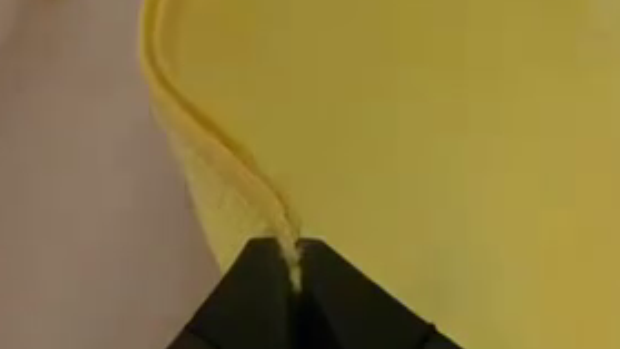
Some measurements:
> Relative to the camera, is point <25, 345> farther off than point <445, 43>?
No
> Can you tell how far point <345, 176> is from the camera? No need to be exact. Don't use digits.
Ten inches
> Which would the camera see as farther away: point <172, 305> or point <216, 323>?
Point <172, 305>
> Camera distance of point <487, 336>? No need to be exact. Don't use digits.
Nine inches
